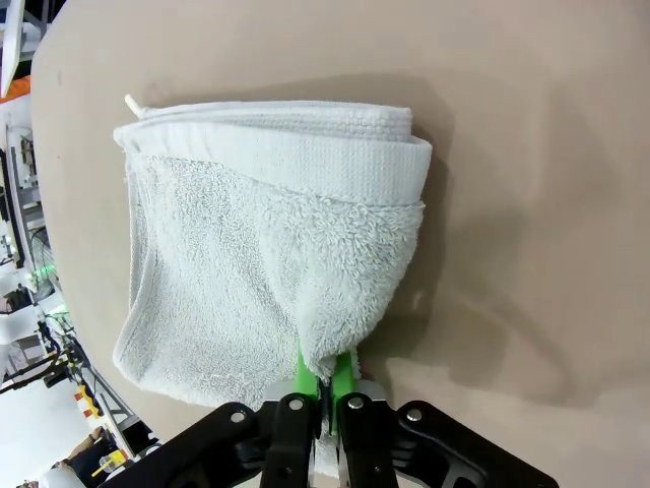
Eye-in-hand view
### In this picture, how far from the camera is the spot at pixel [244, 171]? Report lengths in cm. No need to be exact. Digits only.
14

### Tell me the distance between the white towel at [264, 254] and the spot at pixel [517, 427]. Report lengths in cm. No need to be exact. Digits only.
12

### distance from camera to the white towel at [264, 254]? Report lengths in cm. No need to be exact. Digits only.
15

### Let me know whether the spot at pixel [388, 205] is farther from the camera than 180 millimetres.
no

